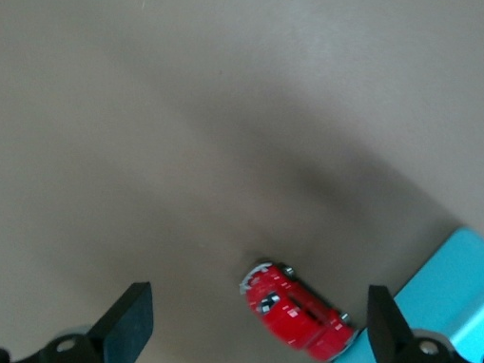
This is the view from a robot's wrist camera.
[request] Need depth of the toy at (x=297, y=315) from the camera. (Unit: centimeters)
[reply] 31.1 cm
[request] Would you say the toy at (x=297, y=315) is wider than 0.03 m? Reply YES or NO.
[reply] YES
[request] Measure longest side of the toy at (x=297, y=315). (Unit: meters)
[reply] 0.108 m
